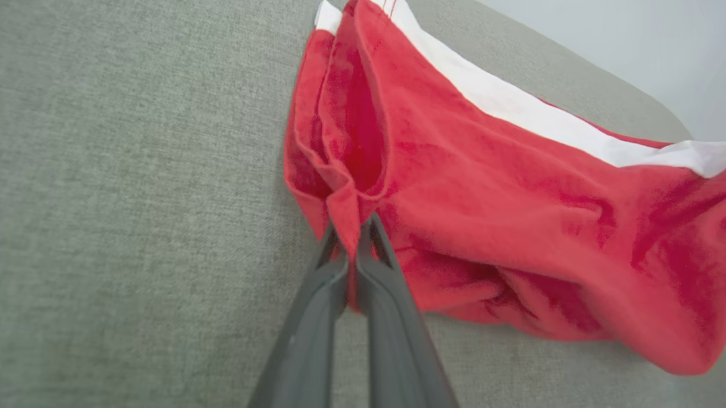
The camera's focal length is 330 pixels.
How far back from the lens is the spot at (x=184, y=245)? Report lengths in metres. 0.098 metres
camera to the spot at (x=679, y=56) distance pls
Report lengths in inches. 23.9 inches
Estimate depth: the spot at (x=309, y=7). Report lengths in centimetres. 16.8 centimetres
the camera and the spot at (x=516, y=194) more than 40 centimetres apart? No
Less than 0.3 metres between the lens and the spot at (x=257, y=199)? Yes
